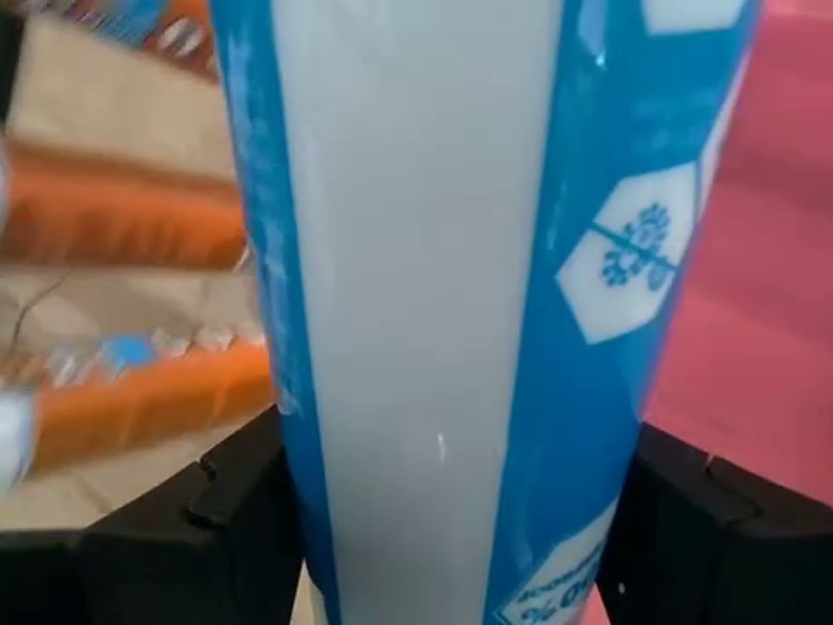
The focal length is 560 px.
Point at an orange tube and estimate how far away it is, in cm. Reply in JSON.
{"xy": [104, 210], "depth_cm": 19.9}
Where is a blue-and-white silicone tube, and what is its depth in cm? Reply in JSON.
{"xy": [478, 138], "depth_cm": 4.8}
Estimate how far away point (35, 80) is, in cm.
45.8
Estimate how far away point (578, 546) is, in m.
0.072
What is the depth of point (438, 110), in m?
0.048
